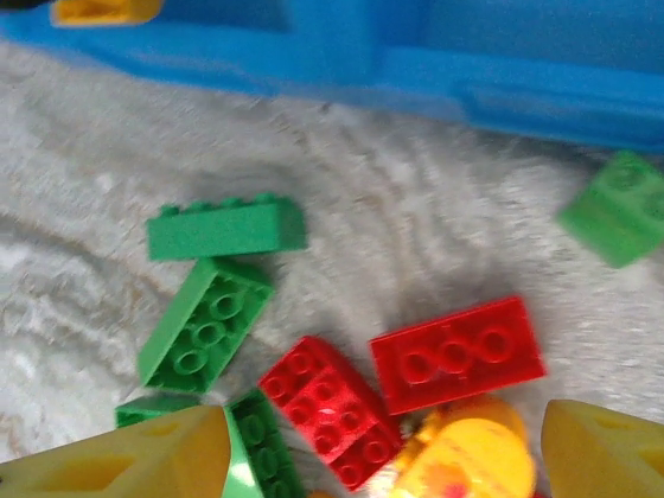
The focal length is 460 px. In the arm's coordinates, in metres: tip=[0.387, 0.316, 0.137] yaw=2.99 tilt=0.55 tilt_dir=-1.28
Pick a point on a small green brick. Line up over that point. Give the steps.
Small green brick: pixel (633, 208)
Spot straight below the gripper: (445, 350)
Error right in the picture ≈ 0.068 m
Error up in the picture ≈ 0.052 m
Picture right, in the arm's axes = (cos(yaw), sin(yaw)) = (cos(2.99), sin(2.99)) = (-0.989, 0.151)
Picture up, in the arm's axes = (-sin(yaw), cos(yaw)) = (-0.151, -0.989)
Move = error right * picture right + error up * picture up = 0.068 * (-0.989, 0.151) + 0.052 * (-0.151, -0.989) = (-0.075, -0.041) m
Target = tip + move = (0.387, 0.316) + (-0.075, -0.041) = (0.312, 0.275) m
Length of the move = sqrt((-0.075)^2 + (-0.041)^2) = 0.085 m
Lined up before moving (within 0.02 m)? 0.085 >= 0.02, so no
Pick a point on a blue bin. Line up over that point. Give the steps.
Blue bin: pixel (636, 57)
Spot straight below the gripper: (445, 350)
Error right in the picture ≈ 0.078 m
Error up in the picture ≈ 0.115 m
Picture right, in the arm's axes = (cos(yaw), sin(yaw)) = (cos(2.99), sin(2.99)) = (-0.989, 0.151)
Picture up, in the arm's axes = (-sin(yaw), cos(yaw)) = (-0.151, -0.989)
Move = error right * picture right + error up * picture up = 0.078 * (-0.989, 0.151) + 0.115 * (-0.151, -0.989) = (-0.095, -0.102) m
Target = tip + move = (0.387, 0.316) + (-0.095, -0.102) = (0.292, 0.214) m
Length of the move = sqrt((-0.095)^2 + (-0.102)^2) = 0.139 m
Lined up before moving (within 0.02 m)? 0.139 >= 0.02, so no
